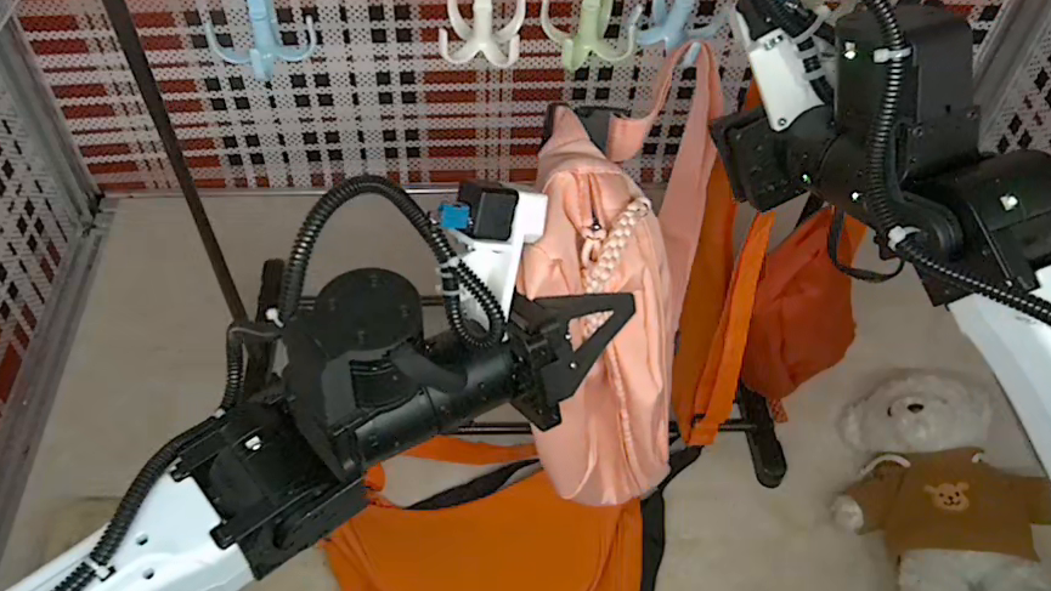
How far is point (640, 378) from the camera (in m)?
0.600
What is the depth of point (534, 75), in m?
1.156
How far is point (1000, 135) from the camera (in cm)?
112.3
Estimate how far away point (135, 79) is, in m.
0.722
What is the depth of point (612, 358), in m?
0.595
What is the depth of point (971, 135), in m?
0.491
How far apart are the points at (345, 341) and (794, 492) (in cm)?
68.7
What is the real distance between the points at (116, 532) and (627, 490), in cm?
37.3
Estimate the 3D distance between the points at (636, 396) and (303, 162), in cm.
78.9
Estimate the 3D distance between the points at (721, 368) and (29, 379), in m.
0.834
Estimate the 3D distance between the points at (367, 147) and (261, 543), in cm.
85.1
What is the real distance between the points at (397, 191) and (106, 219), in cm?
87.8
